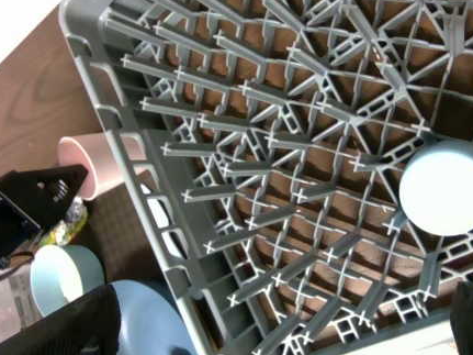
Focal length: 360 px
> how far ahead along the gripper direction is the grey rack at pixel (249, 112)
31.7 centimeters.
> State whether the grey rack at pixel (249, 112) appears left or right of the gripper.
Left.
